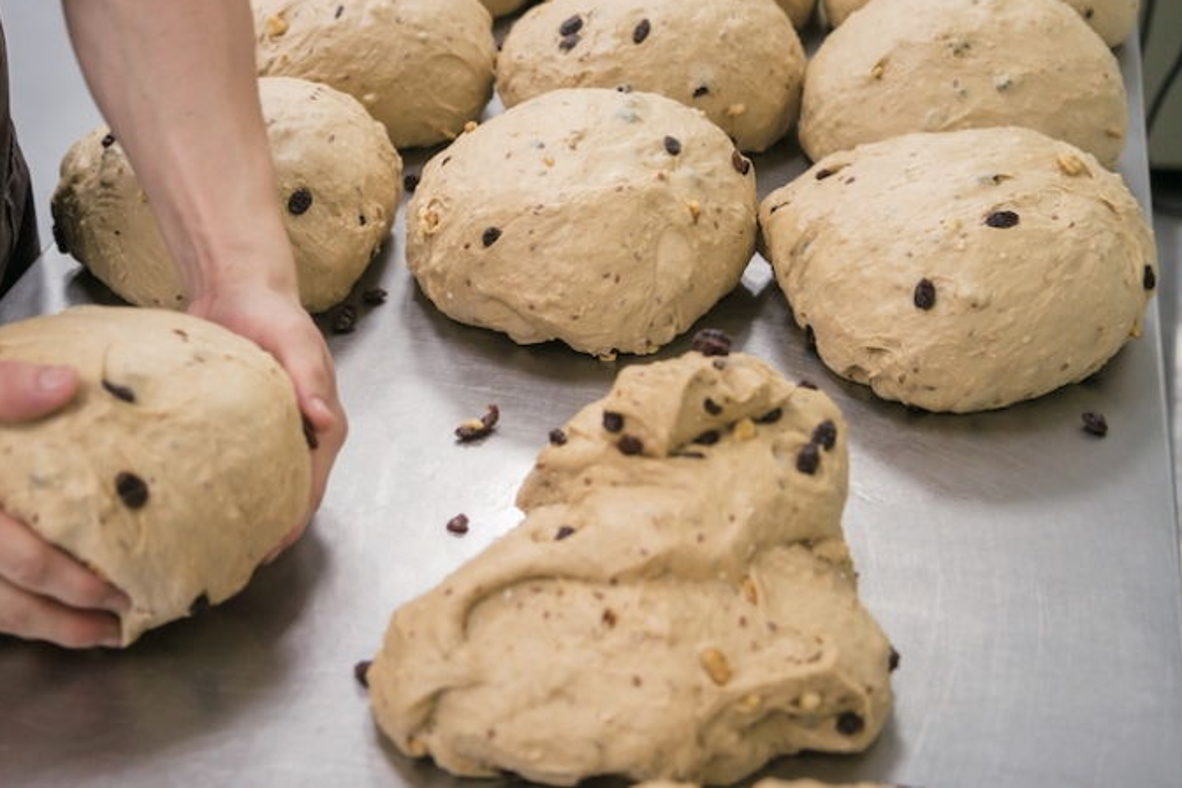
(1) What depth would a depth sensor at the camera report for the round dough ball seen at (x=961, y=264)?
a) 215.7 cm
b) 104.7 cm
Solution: b) 104.7 cm
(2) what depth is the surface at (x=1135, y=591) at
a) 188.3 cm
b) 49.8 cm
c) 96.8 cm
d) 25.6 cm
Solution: c) 96.8 cm
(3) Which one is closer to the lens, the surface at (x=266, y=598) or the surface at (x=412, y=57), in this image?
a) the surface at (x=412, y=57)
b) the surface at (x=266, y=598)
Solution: b) the surface at (x=266, y=598)
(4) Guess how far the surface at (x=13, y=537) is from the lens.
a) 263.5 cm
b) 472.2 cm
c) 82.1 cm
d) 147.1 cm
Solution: c) 82.1 cm
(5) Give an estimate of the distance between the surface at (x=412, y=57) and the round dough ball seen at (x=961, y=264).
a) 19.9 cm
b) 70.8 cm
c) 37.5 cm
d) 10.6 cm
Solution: c) 37.5 cm
